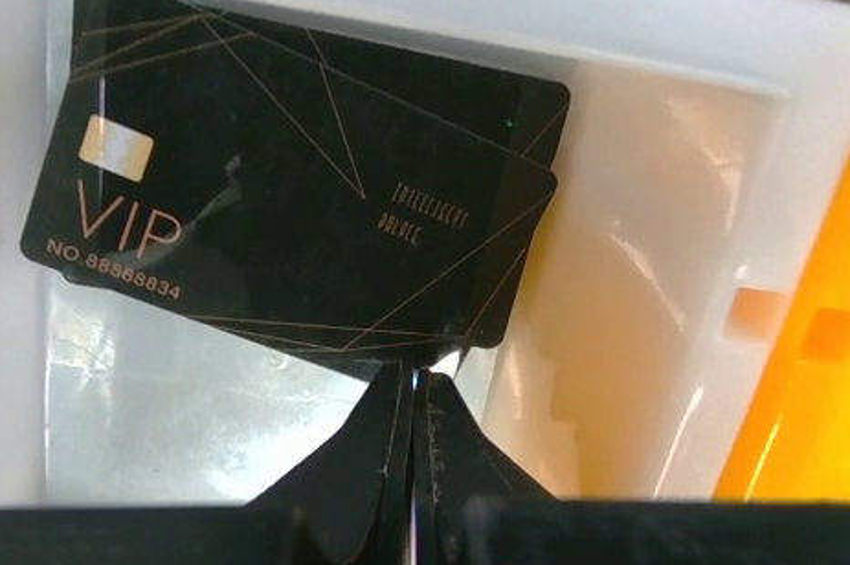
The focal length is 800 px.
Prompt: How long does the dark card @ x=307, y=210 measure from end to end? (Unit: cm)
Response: 8.4cm

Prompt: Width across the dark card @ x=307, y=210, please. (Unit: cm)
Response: 5.6cm

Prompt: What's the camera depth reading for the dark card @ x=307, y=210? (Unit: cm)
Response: 14.0cm

